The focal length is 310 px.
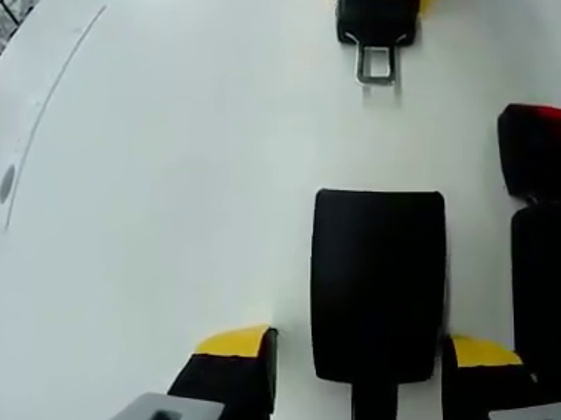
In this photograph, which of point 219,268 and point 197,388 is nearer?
point 197,388

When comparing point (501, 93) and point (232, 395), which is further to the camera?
point (501, 93)

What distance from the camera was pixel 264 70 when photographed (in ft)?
0.605

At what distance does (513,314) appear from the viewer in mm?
110

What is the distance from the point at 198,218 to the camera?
16.6 cm

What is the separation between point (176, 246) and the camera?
165 mm

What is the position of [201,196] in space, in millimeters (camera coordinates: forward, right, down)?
(170, -44, -7)

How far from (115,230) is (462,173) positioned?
0.204m

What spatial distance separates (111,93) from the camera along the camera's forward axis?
0.224m

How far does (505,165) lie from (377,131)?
6.9cm

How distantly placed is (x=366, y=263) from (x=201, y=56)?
18.5cm

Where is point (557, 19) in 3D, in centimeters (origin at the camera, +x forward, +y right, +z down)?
(14.0, 21.2, -15.4)

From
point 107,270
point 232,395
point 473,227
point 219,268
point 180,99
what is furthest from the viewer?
point 180,99

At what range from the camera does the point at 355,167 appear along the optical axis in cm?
15.1

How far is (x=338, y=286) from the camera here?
11.0 centimetres

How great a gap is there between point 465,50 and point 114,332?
0.281m

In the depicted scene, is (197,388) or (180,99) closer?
(197,388)

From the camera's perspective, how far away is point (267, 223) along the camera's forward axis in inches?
6.10

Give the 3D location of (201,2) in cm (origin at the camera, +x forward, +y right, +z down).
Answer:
(23.2, -8.2, -18.2)

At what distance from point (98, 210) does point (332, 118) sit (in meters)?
0.166

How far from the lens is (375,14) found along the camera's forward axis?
151mm

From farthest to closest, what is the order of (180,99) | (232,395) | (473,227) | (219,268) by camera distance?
(180,99)
(219,268)
(473,227)
(232,395)

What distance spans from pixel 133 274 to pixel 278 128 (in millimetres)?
120
